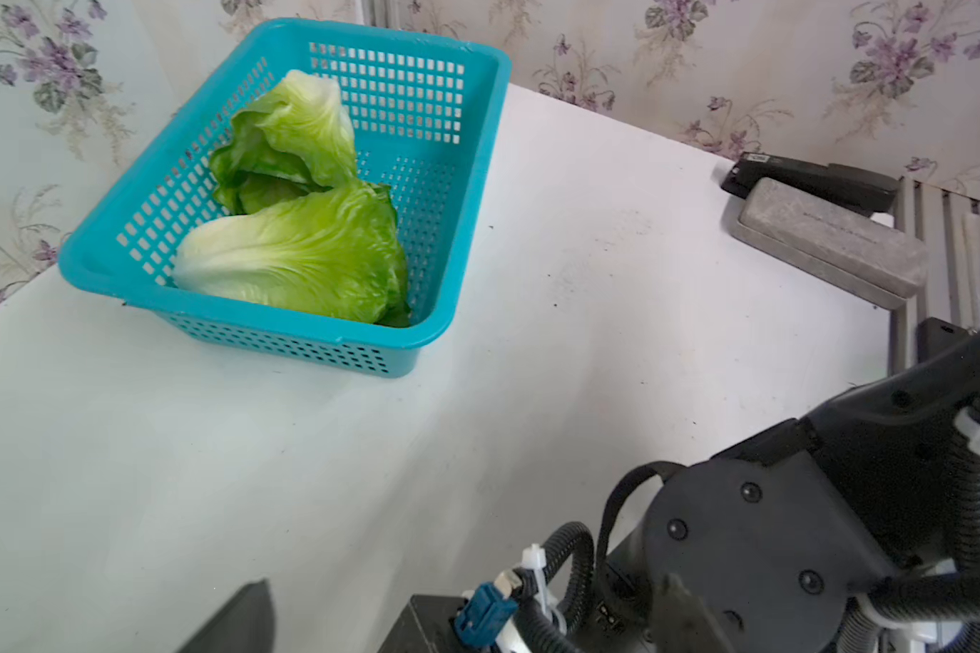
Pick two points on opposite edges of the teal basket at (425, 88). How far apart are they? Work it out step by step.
Physical size ≈ 26.3 cm
Edges: (147, 148), (475, 223)
Size in pixels = sqrt((475 - 147)^2 + (223 - 148)^2) = 336 px
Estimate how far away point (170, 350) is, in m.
0.399
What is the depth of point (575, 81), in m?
0.687
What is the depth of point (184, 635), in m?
0.291
